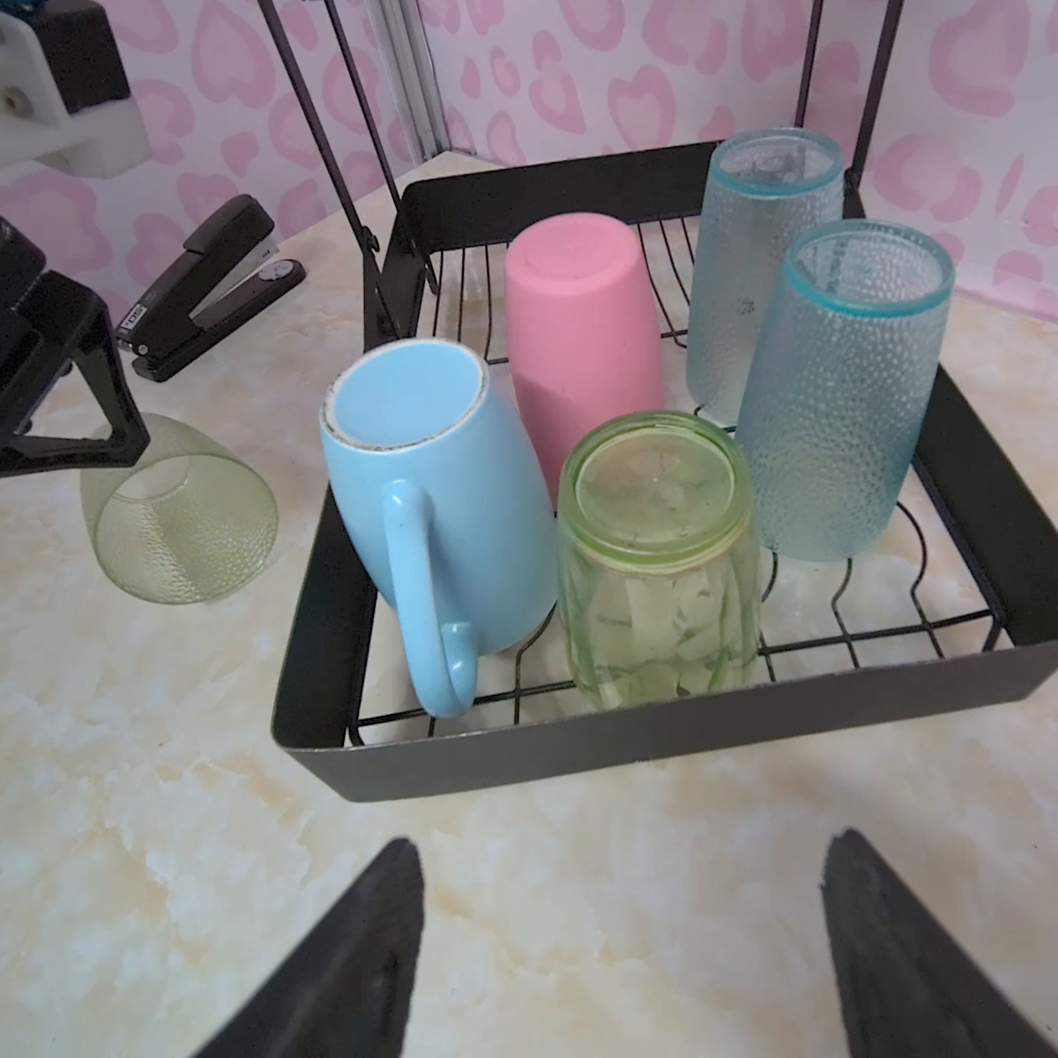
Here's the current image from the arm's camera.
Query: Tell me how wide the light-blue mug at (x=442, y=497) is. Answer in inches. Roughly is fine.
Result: Close to 3 in.
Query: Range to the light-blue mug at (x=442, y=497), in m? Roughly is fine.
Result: Maybe 0.20 m.
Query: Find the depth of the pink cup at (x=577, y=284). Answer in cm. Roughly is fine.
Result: 24 cm, roughly.
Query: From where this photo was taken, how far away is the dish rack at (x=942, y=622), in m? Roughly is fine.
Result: The dish rack at (x=942, y=622) sits about 0.25 m away.
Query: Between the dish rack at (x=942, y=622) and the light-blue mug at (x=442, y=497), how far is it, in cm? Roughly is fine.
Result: Best guess: 21 cm.
